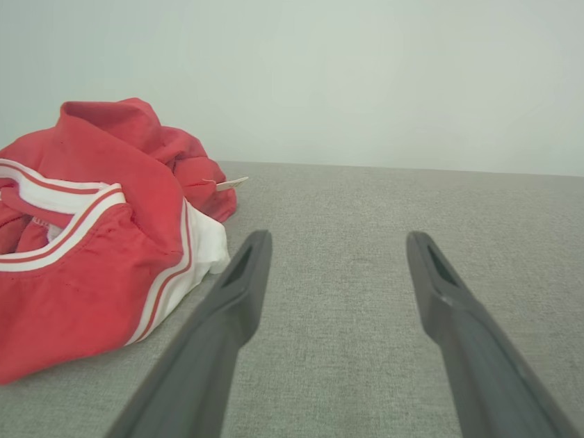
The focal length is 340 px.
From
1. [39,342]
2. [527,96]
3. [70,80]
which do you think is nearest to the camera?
[39,342]

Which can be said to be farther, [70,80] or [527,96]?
[70,80]

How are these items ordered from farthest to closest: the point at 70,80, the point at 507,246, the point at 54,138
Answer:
1. the point at 70,80
2. the point at 507,246
3. the point at 54,138

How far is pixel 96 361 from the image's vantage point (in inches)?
8.80

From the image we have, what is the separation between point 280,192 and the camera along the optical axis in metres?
0.41

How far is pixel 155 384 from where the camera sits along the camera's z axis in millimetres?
62

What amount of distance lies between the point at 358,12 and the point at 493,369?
0.64 metres

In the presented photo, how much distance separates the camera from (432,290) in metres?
0.08

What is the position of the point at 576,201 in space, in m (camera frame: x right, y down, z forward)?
(0.340, -0.022, 0.361)

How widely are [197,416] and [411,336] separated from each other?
0.637 feet

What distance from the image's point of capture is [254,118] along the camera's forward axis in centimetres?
67.4

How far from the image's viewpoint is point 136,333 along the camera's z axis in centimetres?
21.9

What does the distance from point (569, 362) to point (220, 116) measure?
652 millimetres

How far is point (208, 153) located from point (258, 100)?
0.15 metres

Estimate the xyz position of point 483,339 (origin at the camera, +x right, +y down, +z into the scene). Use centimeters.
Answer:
(4.0, 2.5, 6.4)

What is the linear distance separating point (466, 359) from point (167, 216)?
0.22 metres

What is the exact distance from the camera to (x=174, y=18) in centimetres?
60.9

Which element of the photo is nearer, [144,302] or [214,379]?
[214,379]

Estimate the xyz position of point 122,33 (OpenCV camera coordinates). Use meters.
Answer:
(-0.300, -0.332, 0.629)

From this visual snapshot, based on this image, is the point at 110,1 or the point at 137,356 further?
the point at 110,1

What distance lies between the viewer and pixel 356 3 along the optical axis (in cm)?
56.1

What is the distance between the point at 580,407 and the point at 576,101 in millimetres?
643

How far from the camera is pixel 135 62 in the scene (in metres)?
0.65
